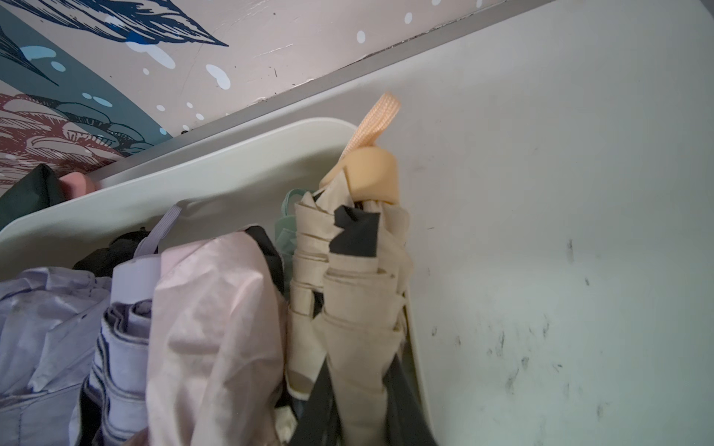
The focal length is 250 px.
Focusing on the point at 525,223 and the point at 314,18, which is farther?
the point at 314,18

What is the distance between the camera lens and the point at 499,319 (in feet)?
0.545

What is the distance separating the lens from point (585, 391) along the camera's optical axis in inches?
5.74

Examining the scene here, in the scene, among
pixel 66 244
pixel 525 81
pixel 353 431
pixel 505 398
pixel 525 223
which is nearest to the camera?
pixel 353 431

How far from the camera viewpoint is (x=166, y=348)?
0.089m

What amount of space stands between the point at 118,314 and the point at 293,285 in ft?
0.350

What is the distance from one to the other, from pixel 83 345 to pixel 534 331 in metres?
0.267

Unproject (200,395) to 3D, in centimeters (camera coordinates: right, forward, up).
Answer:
(-5.4, 8.7, -5.6)

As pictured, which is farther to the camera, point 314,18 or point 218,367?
point 314,18

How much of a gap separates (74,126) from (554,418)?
546 mm

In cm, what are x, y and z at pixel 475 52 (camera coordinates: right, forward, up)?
(10.3, 22.0, 13.8)

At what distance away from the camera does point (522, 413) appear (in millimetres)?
151

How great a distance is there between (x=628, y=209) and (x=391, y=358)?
19.3 centimetres

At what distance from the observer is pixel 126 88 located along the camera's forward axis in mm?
284

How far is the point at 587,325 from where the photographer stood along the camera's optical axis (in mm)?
153

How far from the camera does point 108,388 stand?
4.44 inches

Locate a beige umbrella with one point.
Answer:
(359, 301)

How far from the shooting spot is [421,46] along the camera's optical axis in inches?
10.24
